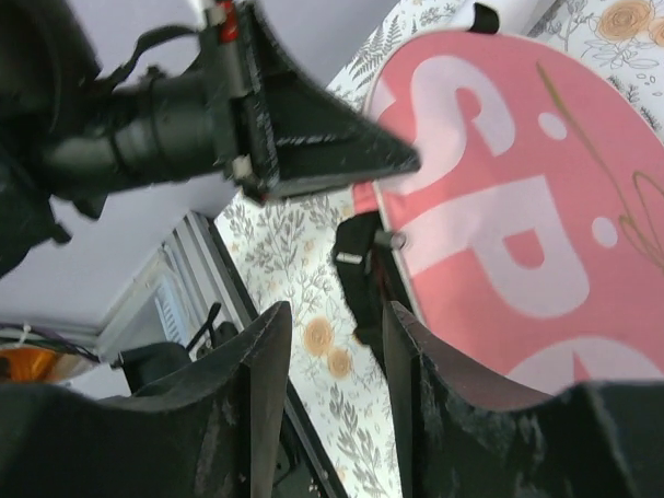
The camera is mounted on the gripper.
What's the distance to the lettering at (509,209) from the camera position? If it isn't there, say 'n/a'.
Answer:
~22.5 cm
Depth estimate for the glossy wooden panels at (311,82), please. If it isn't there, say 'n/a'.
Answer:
n/a
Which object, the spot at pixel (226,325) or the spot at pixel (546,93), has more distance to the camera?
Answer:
The spot at pixel (226,325)
